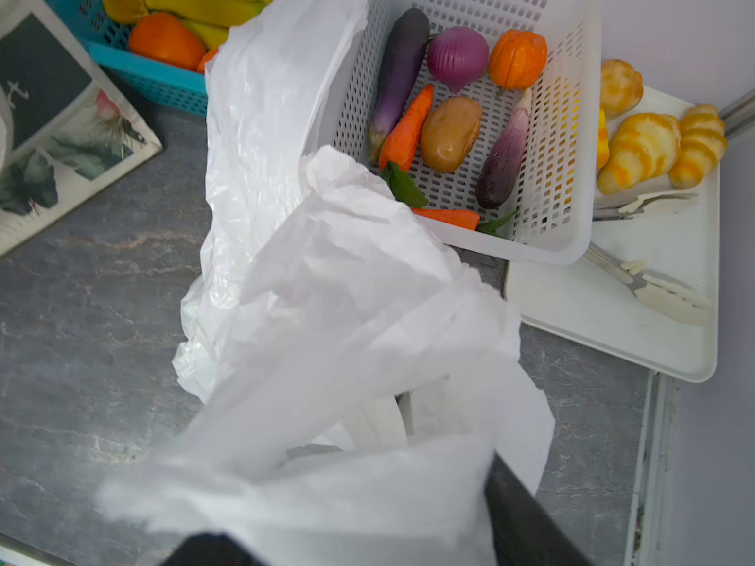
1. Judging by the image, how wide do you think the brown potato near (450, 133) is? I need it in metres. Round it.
0.06
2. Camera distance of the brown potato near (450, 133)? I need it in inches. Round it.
14
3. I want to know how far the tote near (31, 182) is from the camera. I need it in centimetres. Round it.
32
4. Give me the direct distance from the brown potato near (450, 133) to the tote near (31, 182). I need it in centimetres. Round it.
43
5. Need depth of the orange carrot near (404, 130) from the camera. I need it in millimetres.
381
